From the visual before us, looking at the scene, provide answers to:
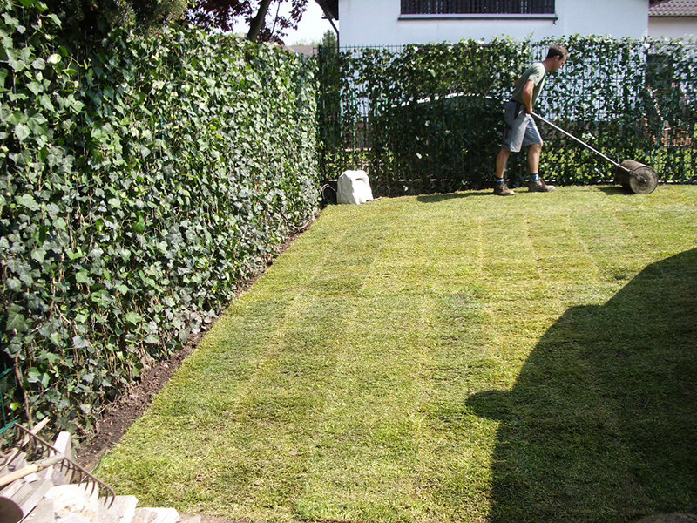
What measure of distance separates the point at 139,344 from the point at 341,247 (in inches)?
149

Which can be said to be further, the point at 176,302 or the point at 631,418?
the point at 176,302

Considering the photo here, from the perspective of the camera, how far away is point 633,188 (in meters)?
10.1

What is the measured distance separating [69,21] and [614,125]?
943 centimetres

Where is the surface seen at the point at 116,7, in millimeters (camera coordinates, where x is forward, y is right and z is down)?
(3861, -1337, -1462)

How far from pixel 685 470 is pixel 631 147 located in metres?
8.63

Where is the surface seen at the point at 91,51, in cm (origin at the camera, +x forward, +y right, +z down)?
(405, -155, -127)

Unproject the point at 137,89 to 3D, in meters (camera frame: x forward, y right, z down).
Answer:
(4.64, -1.46, -1.19)

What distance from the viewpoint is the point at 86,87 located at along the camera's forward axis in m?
3.98

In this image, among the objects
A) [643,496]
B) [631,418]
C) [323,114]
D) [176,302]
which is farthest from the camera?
[323,114]

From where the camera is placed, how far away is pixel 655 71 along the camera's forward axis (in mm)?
10867

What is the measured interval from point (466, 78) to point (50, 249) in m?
8.67

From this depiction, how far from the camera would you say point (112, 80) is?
4242mm

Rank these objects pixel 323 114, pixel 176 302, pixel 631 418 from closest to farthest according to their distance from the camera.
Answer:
pixel 631 418, pixel 176 302, pixel 323 114

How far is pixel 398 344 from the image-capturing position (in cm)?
534

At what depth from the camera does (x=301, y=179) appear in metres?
9.29

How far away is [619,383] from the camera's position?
14.7ft

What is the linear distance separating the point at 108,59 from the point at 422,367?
2.97 m

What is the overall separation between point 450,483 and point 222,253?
337cm

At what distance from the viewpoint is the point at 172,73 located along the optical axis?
519cm

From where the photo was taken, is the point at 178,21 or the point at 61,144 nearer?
the point at 61,144

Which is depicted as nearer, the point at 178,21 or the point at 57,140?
the point at 57,140

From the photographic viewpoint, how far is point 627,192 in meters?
10.2
